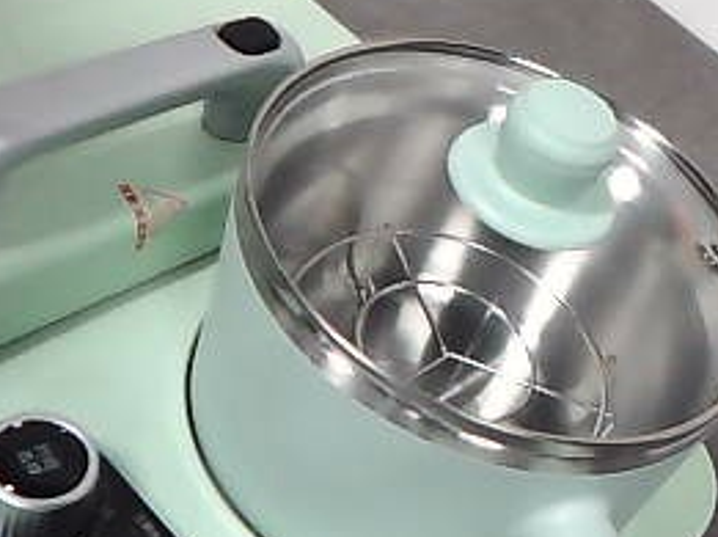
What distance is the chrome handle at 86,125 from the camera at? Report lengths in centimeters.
36.7 centimeters
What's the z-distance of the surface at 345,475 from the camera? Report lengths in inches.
12.8 inches
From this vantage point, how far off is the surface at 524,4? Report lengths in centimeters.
72.6 centimeters
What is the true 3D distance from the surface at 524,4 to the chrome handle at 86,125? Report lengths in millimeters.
413 millimeters
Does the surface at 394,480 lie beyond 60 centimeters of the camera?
no
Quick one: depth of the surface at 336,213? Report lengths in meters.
0.389 meters
